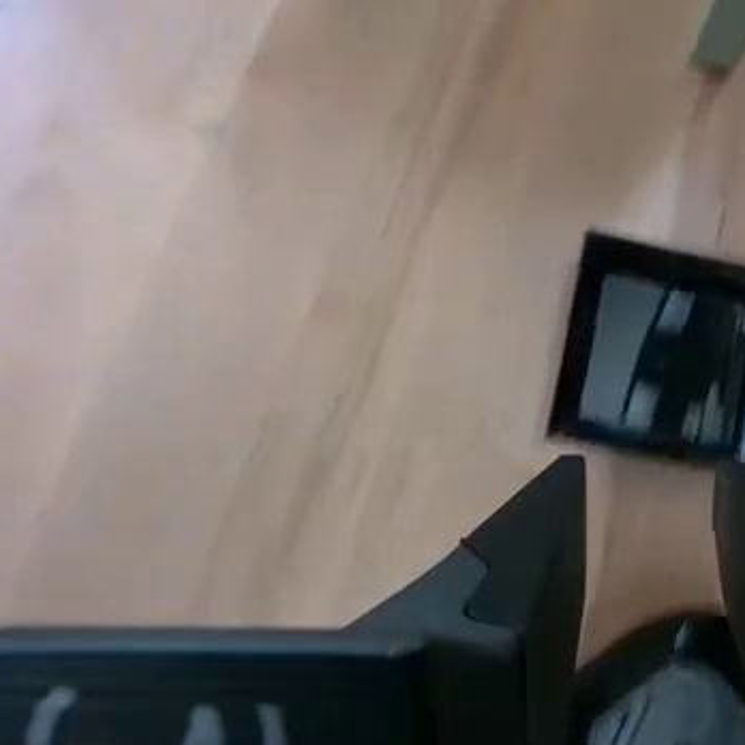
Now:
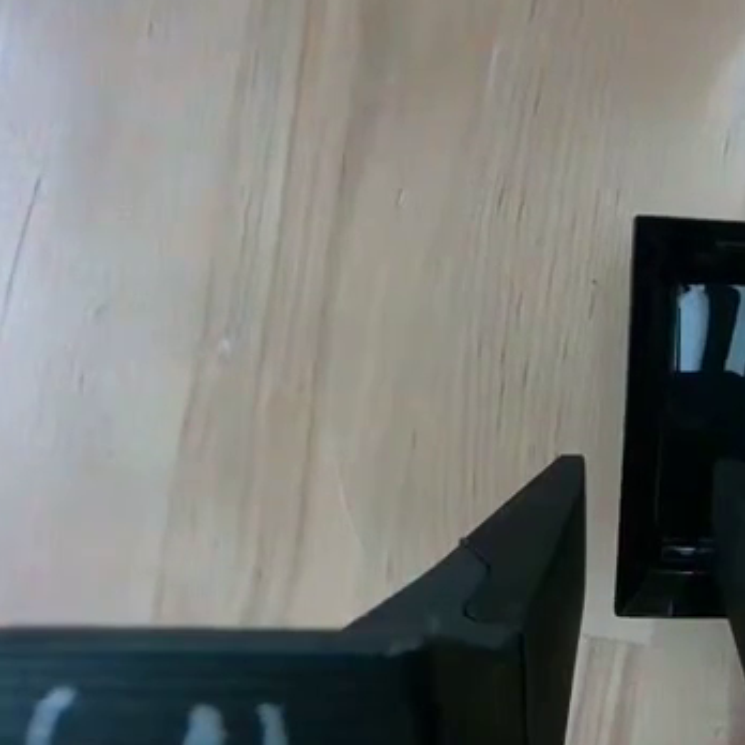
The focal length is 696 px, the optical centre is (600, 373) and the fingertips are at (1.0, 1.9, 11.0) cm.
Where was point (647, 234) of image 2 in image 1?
[592, 243]
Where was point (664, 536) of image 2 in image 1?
[581, 404]
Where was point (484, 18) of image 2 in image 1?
[517, 141]
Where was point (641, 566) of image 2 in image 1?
[565, 415]
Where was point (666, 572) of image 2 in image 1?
[582, 425]
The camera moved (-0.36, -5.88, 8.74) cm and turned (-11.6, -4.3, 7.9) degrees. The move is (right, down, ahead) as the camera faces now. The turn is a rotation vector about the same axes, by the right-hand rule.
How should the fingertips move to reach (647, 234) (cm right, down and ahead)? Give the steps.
Match in image 1: (592, 243)
Lens distortion: small
Corrected for the turn = (592, 243) rotated by (11.6, 4.3, -7.9) degrees = (616, 88)
Parallax in y = 88 - 234 = -146 px
Pixels from centre = 88 - 373 = -285 px
Depth = (focal length * move down - pixels from centre * move ahead) / parallax = (696 * (-5.88) - (-285) * 8.74) / (-146) = (-4092.48 - (-2490.9)) / (-146) = -1601.58 / (-146) = 11.0 cm
Right of the camera = (x - centre x) * depth / focal length = (647 - 600) * 11.0 / 696 = 0.7 cm
Down from the camera = (y - centre y) * depth / focal length = (234 - 373) * 11.0 / 696 = -2.2 cm
Offset = (right, down, depth) - fingertips = (0.7, -2.2, 11.0) - (1.0, 1.9, 11.0) = (-0.3, -4.1, 0.0) cm
Would the fingertips close on that exact spot? no
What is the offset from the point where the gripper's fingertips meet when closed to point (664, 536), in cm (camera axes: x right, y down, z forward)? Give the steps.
Match in image 1: (581, 404)
Lens distortion: small
Corrected for the turn = (581, 404) rotated by (11.6, 4.3, -7.9) degrees = (628, 261)
Parallax in y = 261 - 536 = -275 px
Pixels from centre = 261 - 373 = -112 px
Depth = (focal length * move down - pixels from centre * move ahead) / parallax = (696 * (-5.88) - (-112) * 8.74) / (-275) = (-4092.48 - (-978.88)) / (-275) = -3113.6 / (-275) = 11.3 cm
Right of the camera = (x - centre x) * depth / focal length = (664 - 600) * 11.3 / 696 = 1.0 cm
Down from the camera = (y - centre y) * depth / focal length = (536 - 373) * 11.3 / 696 = 2.6 cm
Offset = (right, down, depth) - fingertips = (1.0, 2.6, 11.3) - (1.0, 1.9, 11.0) = (0.0, 0.7, 0.3) cm
Would the fingertips close on that exact spot? yes
